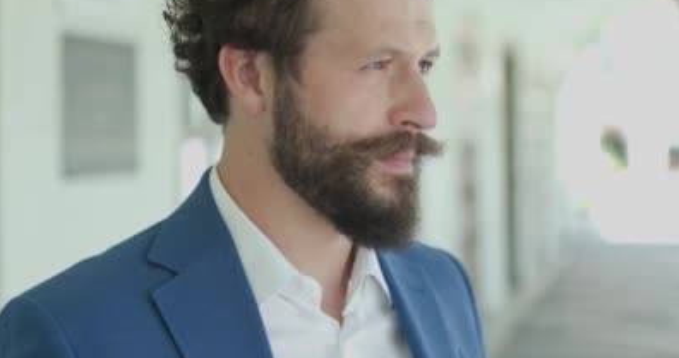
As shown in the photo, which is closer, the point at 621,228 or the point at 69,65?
the point at 69,65

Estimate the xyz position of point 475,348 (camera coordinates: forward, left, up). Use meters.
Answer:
(1.72, -0.19, -0.24)

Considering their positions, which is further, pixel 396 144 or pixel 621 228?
pixel 621 228

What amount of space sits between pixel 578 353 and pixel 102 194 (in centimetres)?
706

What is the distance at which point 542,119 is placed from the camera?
56.4ft

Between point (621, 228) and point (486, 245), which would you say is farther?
point (621, 228)

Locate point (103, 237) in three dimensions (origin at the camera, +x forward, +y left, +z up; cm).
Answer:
(416, 79, -20)

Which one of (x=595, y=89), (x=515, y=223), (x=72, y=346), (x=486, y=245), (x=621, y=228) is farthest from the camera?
(x=595, y=89)

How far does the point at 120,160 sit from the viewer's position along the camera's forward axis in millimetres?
4275

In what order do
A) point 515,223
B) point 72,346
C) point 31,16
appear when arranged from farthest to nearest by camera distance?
point 515,223, point 31,16, point 72,346

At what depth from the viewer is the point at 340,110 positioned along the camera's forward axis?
1418 mm

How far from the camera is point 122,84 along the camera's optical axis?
4285 millimetres

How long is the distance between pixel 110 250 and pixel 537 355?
366 inches

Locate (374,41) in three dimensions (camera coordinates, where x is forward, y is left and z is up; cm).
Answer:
(141, -4, 16)

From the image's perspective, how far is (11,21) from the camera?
3.49 metres

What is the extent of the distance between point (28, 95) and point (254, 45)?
223 centimetres

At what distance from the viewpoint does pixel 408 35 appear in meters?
1.42

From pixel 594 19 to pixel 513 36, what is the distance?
20.4 feet

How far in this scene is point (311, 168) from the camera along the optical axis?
141 cm

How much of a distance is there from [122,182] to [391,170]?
3.01 meters

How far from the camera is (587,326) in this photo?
1184 centimetres

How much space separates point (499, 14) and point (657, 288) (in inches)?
165

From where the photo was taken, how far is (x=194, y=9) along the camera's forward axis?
1577mm
